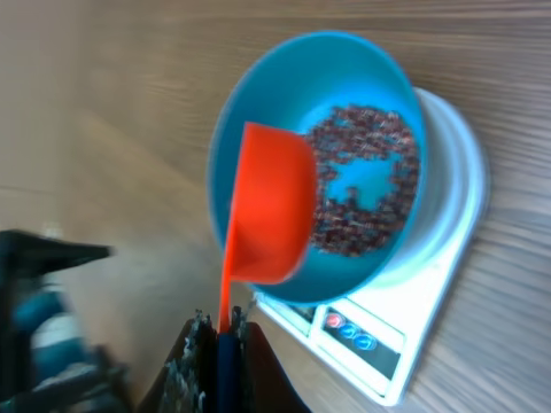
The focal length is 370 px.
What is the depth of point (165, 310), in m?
0.518
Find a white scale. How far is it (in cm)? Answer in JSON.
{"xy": [364, 332], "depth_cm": 27.5}
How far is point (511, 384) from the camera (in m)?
0.222
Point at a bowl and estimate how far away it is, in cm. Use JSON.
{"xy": [325, 70], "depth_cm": 25.4}
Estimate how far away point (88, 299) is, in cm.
73.0
